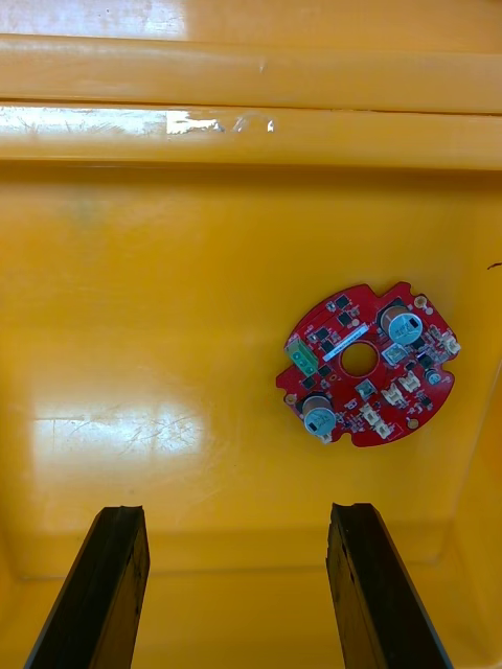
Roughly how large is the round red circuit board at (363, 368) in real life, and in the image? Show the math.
Real span ≈ 8.8 cm
Opposite edges: (301, 419), (436, 311)
Span in the image = √((436 - 301)² + (419 - 311)²) = 173 px
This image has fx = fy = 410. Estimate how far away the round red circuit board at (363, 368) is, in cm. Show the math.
Distance from the camera = focal length × real span / span in the image = 410 × 8.8 / 173 = 20.9 cm
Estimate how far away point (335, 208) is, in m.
0.192
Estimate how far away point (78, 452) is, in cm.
23.9
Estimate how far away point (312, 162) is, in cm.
12.7
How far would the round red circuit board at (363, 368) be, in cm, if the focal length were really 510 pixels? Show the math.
Distance from the camera = focal length × real span / span in the image = 510 × 8.8 / 173 = 25.9 cm
